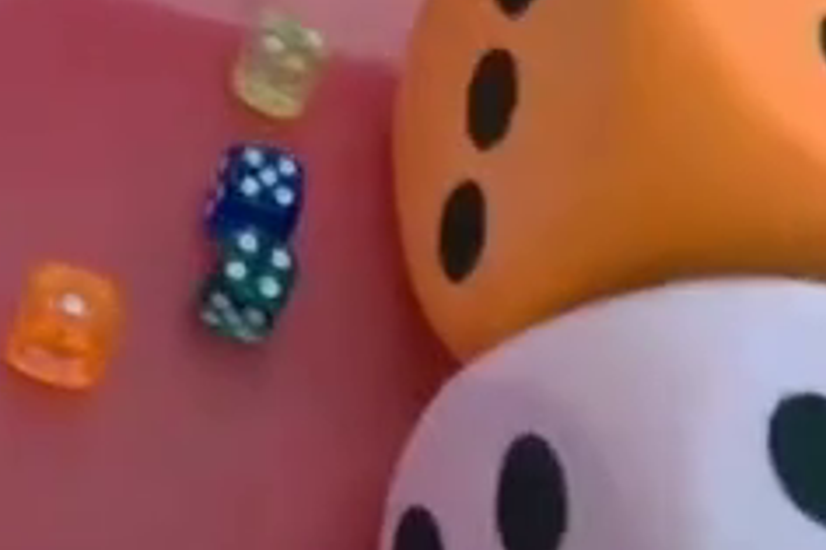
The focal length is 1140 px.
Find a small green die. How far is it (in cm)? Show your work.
Pixel: (253, 282)
Endpoints: (228, 334), (269, 237)
Size in pixels = √((269 − 228)² + (334 − 237)²) = 105 px
True size ≈ 1.8 cm
Distance from the camera = focal length × true size ÷ size in pixels = 1140 × 1.8 ÷ 105 = 19.5 cm
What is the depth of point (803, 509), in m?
0.131
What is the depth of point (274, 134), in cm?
21.5
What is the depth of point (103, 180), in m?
0.195
